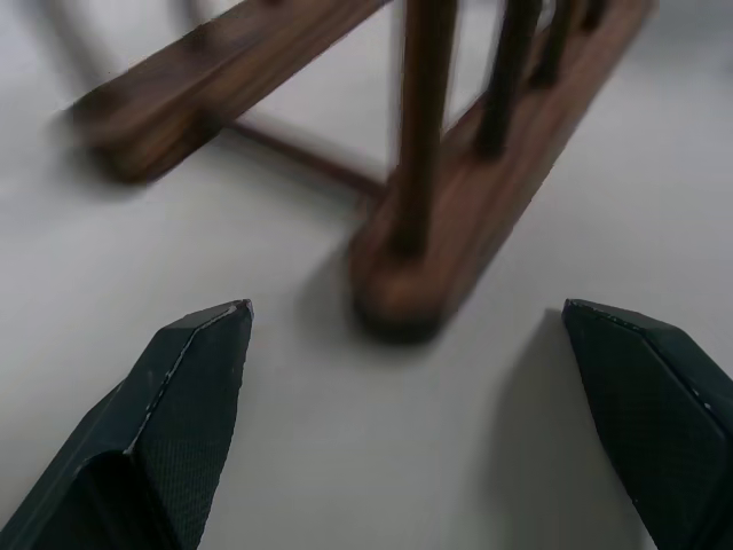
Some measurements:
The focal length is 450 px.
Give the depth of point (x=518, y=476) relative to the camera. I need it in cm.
8.3 centimetres

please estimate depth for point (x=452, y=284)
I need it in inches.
3.6 inches

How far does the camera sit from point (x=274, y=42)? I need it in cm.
15.4 centimetres

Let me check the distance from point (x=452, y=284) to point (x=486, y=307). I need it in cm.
1.7 centimetres

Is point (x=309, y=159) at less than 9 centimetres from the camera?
no

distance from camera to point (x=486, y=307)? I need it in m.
0.104 metres

